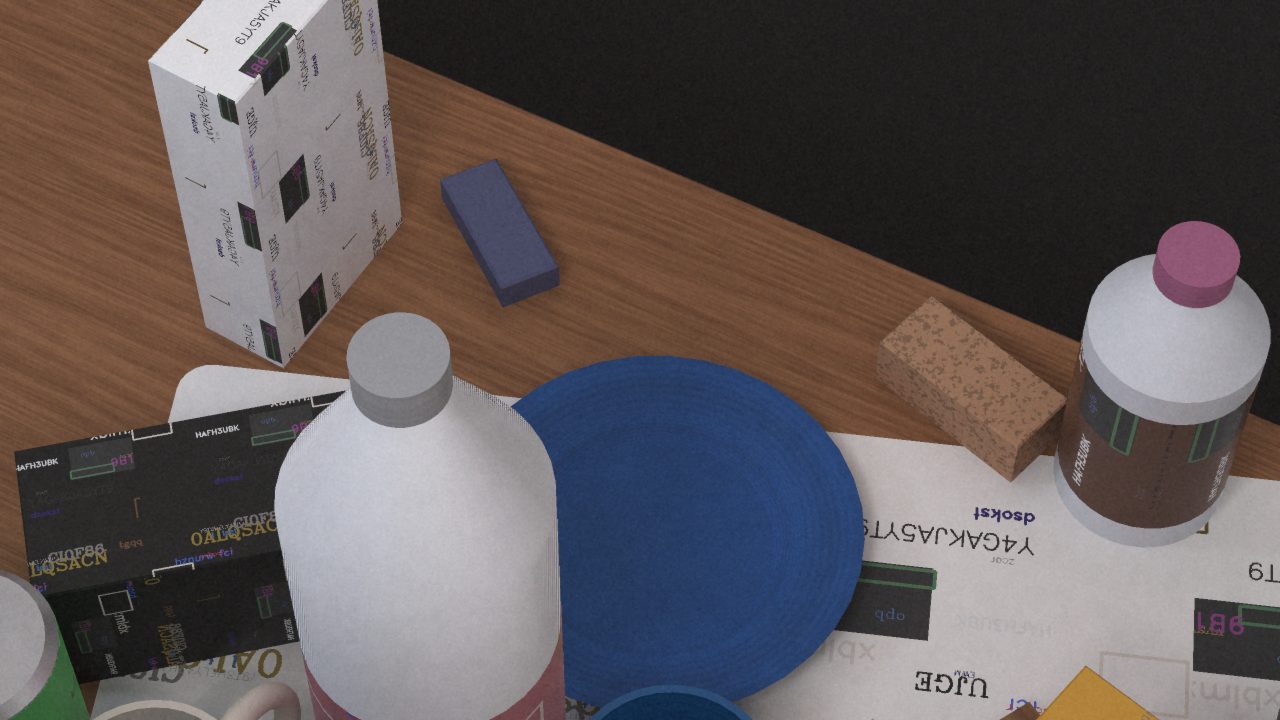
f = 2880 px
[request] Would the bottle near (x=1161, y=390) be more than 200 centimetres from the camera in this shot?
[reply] no
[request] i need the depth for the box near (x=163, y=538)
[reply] That's 107.6 centimetres.
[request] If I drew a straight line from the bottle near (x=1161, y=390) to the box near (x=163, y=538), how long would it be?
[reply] Close to 37.6 centimetres.
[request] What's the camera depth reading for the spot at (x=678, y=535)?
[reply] Somewhere near 115.5 centimetres.
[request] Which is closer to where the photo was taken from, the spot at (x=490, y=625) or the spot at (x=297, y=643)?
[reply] The spot at (x=490, y=625) is the nearer one.
